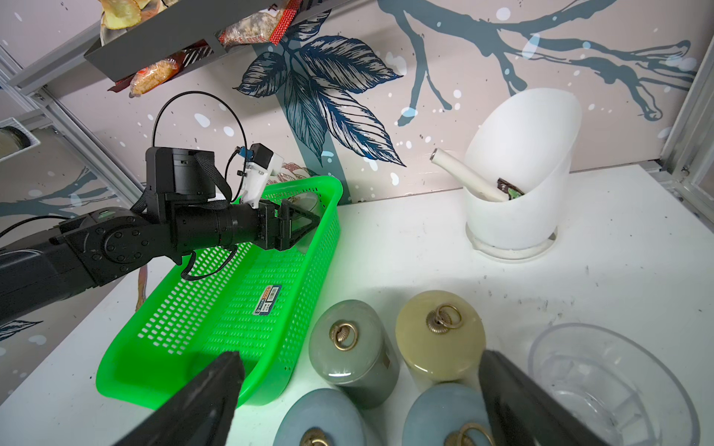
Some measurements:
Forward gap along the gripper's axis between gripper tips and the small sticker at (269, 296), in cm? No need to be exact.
27

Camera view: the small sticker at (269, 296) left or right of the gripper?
left

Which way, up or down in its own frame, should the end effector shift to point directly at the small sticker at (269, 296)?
down

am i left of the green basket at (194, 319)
no

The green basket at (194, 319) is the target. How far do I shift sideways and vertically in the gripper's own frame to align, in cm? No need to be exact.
left by 28 / down by 24

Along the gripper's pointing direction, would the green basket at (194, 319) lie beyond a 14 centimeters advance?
yes

